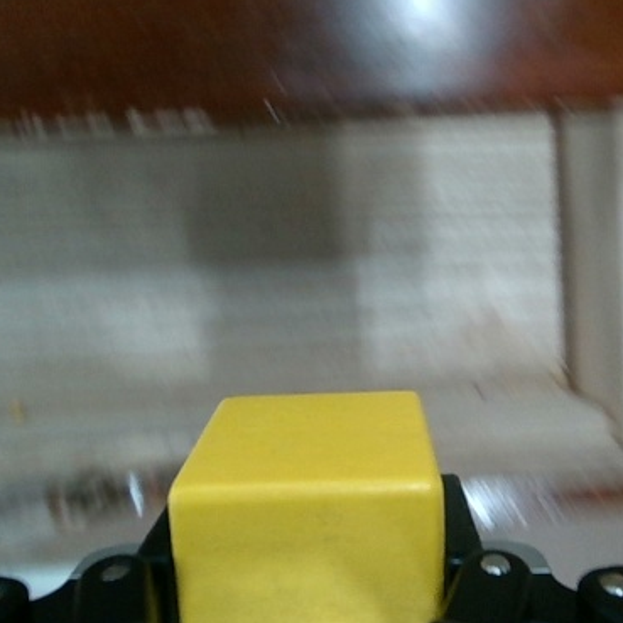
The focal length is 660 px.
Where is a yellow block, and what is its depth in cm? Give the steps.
Location: (304, 500)
Edges: (173, 530), (443, 530)
Size in the image = 443 − 173 = 270 px
Actual size ≈ 5.0 cm
Depth = focal length × actual size ÷ size in the image = 660 × 5.0 ÷ 270 = 12.2 cm
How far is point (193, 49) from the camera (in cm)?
16.7
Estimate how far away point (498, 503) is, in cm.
19.9
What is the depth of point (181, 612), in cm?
12.2
